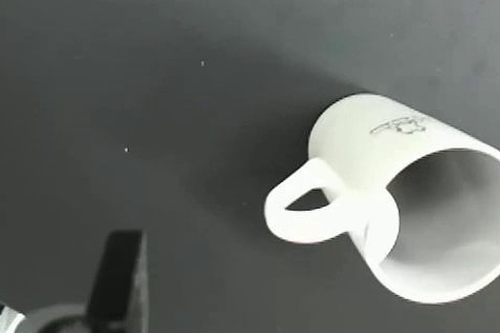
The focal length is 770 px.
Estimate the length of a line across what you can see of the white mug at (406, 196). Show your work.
Physical size ≈ 8.1 cm
Endpoints: (370, 270), (443, 122)
Size in the image = √((443 - 370)² + (270 - 122)²) = 165 px
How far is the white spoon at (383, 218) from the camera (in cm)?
37.4
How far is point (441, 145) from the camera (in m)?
0.357
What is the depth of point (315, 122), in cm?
48.1
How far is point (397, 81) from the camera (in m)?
0.481
